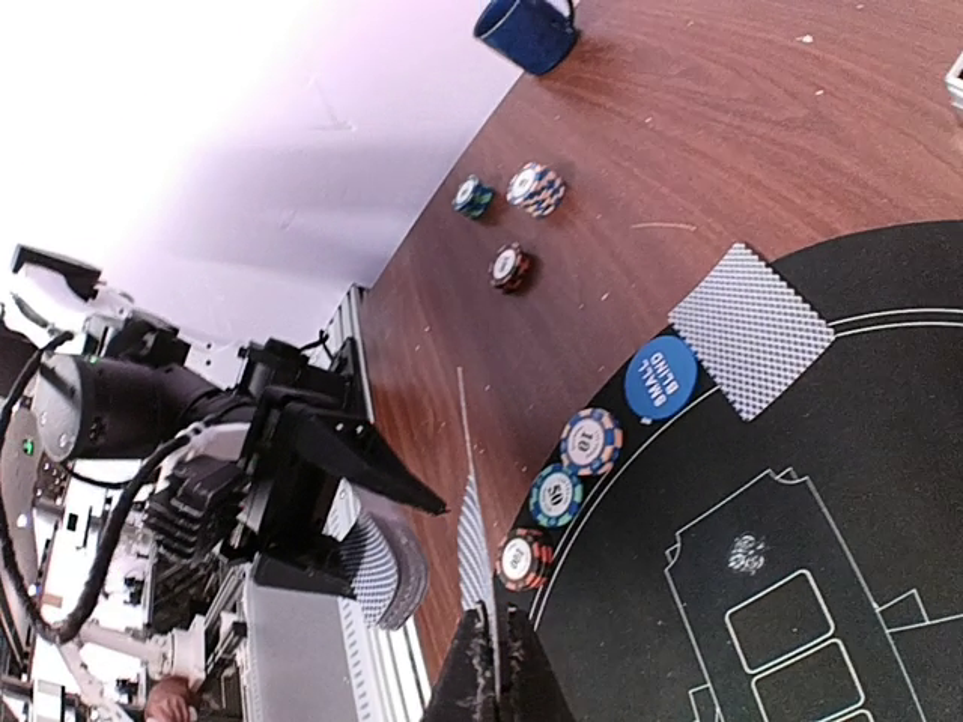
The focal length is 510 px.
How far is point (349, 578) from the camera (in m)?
0.23
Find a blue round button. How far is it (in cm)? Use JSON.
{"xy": [664, 369], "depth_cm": 27.6}
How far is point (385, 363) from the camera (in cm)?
58.0
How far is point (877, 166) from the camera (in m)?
0.20
